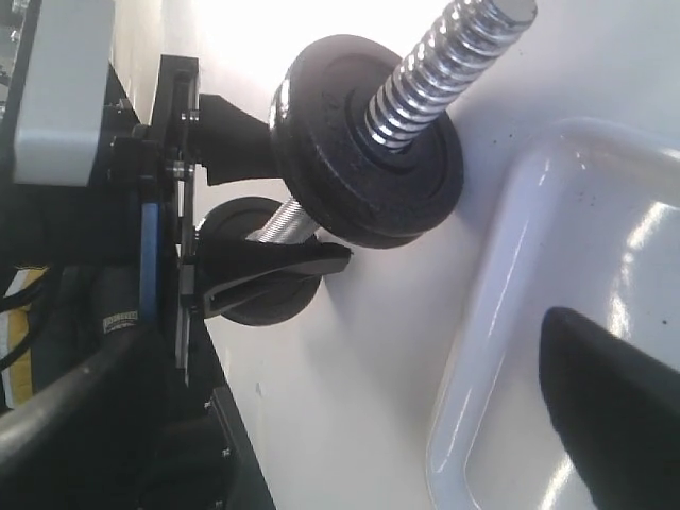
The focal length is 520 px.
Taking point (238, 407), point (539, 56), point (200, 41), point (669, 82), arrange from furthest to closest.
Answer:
point (200, 41)
point (238, 407)
point (539, 56)
point (669, 82)

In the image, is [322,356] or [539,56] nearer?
[539,56]

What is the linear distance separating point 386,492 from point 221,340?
0.326 meters

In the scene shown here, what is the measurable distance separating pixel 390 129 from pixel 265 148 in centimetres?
9.0

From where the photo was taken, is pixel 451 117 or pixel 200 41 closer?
pixel 451 117

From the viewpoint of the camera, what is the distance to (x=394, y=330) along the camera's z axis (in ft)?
0.998

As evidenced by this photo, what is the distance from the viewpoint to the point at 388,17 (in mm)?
311

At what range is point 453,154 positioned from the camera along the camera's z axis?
240mm

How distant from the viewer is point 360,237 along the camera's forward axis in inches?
8.24

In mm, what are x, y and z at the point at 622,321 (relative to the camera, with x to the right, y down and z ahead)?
(96, 31, 180)

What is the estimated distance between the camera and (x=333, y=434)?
0.366 meters

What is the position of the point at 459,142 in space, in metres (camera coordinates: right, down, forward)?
(0.057, -0.042, 0.249)

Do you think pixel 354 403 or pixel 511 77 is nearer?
pixel 511 77

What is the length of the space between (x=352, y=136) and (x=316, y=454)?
273mm

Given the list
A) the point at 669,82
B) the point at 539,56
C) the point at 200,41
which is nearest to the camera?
the point at 669,82

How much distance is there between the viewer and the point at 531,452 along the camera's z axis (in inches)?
8.57

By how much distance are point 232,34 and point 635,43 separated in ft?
1.544

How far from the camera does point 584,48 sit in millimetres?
195

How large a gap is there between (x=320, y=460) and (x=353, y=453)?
51 millimetres

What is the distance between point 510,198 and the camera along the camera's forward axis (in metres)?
0.223

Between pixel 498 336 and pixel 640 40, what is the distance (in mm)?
129

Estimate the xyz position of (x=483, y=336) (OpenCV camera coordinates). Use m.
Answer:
(0.067, 0.049, 0.242)

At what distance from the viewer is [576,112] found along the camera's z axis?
0.650 ft
